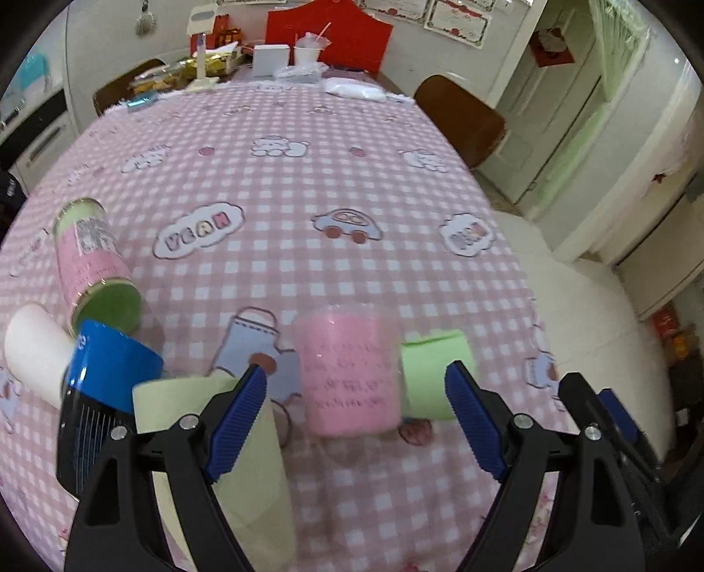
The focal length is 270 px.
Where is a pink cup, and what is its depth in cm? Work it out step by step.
Position in the image: (346, 346)
Opposite edges: (301, 374), (398, 366)
Size in pixels = sqrt((398 - 301)^2 + (374 - 366)^2) = 97 px
Physical size ≈ 5.4 cm
Depth = focal length * physical size / size in pixels = 270 * 5.4 / 97 = 15.0 cm
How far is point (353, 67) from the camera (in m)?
0.68
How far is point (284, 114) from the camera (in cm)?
38.0
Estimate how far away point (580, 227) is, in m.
1.38
